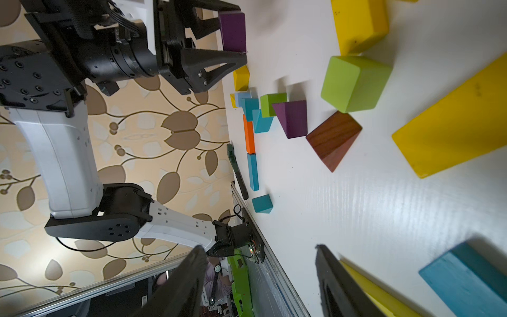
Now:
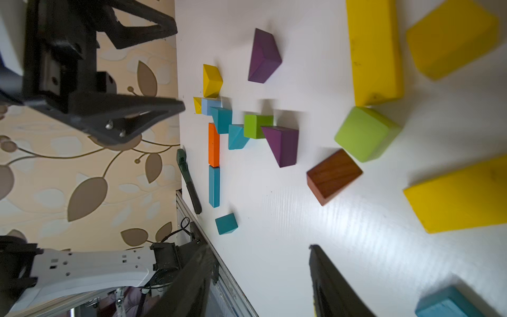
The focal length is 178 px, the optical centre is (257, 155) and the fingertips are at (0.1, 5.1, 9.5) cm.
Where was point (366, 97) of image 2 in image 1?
[348, 44]
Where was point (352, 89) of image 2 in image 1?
[337, 41]
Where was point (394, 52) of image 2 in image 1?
out of view
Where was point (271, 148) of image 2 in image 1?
[280, 122]
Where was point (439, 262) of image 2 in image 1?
[447, 215]
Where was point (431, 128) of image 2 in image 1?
[421, 57]
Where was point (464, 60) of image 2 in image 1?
out of view
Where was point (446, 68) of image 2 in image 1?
out of view
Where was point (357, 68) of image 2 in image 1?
[338, 17]
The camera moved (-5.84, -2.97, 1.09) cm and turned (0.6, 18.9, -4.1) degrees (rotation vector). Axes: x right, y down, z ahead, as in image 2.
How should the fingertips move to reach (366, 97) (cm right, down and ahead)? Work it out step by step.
Same point in image 1: (348, 44)
Lens distortion: small
Without the rotation = (348, 44) rotated by (-0.6, -18.9, 4.1) degrees = (289, 62)
Parallax in x = 289 - 366 = -77 px
Pixels from centre = 289 - 257 = 32 px
Depth = (focal length × move right - pixels from centre × move ahead) / parallax = (178 × (-5.84) - 32 × 1.09) / (-77) = (-1039.52 - 34.88) / (-77) = -1074.4 / (-77) = 14.0 cm
Right of the camera ≈ 8.6 cm
Down from the camera ≈ -4.2 cm
From the fingertips = (right, down, depth) - fingertips = (8.6, -4.2, 14.0) - (0.1, 5.1, 9.5) = (8.5, -9.3, 4.5) cm
Would the fingertips close on that exact spot? no
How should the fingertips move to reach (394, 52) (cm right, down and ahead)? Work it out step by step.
Same point in image 1: out of view, so can't triangulate
Estimated depth ≈ 12.3 cm
Right of the camera ≈ 9.5 cm
Down from the camera ≈ -6.7 cm
From the fingertips = (right, down, depth) - fingertips = (9.5, -6.7, 12.3) - (0.1, 5.1, 9.5) = (9.4, -11.8, 2.8) cm
Would the fingertips close on that exact spot? no
